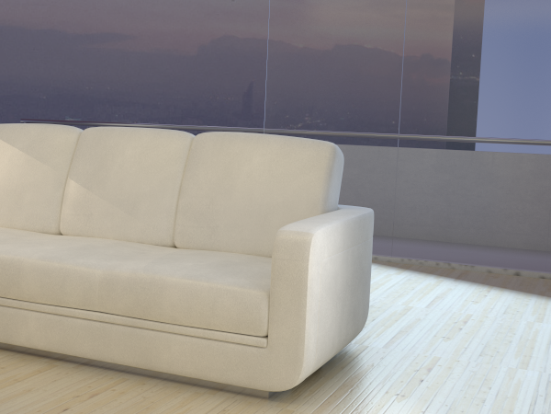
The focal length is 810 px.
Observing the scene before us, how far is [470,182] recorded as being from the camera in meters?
5.48

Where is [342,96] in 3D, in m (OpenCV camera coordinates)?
(0.47, -0.78, 5.75)

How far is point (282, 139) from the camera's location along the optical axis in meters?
3.30

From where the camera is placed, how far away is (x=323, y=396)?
2725 millimetres

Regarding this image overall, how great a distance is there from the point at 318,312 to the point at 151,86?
8.75 metres

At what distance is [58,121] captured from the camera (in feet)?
26.1

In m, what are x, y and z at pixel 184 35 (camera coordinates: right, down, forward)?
(-1.25, -2.35, 11.08)

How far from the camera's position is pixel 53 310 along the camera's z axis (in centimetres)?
292

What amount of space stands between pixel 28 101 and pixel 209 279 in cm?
850

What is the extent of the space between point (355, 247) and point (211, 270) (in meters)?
0.58

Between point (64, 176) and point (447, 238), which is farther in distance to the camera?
point (447, 238)

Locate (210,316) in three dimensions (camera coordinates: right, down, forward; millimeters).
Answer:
(-214, 358, 2681)

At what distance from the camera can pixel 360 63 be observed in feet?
18.7

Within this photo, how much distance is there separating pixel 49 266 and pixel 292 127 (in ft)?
10.6

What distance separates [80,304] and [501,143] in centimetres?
340

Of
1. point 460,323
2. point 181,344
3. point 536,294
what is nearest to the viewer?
point 181,344

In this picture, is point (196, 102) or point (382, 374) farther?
point (196, 102)

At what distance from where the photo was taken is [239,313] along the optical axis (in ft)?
8.68

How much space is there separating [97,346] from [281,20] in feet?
11.8

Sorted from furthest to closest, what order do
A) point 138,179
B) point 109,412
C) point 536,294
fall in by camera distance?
point 536,294, point 138,179, point 109,412

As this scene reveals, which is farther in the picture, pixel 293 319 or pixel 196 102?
pixel 196 102

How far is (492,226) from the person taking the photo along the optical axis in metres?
5.45

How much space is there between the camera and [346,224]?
2.91 m
